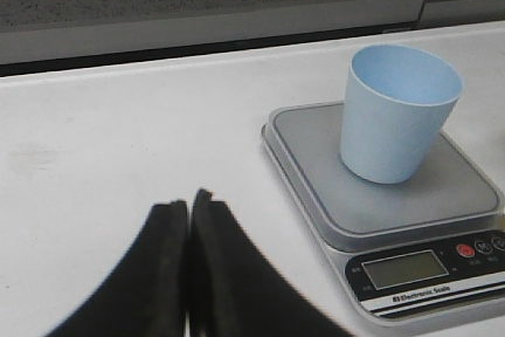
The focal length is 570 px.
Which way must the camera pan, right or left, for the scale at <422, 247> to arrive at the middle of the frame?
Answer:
right
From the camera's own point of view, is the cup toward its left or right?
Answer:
right
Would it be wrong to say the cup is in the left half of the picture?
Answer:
yes
